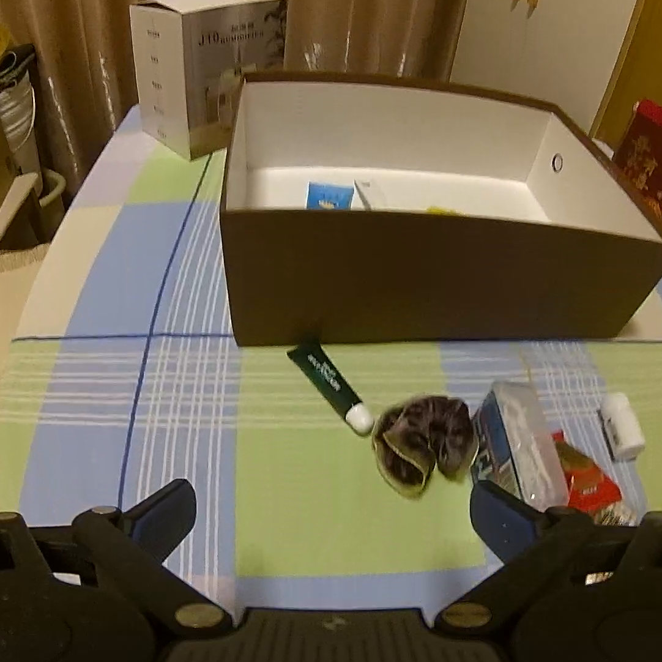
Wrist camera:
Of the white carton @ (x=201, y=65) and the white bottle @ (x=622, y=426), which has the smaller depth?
the white bottle
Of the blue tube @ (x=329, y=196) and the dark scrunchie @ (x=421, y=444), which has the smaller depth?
the dark scrunchie
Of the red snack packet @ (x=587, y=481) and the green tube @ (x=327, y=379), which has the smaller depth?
the red snack packet
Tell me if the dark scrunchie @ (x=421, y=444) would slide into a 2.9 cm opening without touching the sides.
No
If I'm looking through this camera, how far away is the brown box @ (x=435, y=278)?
The depth is 284 mm.
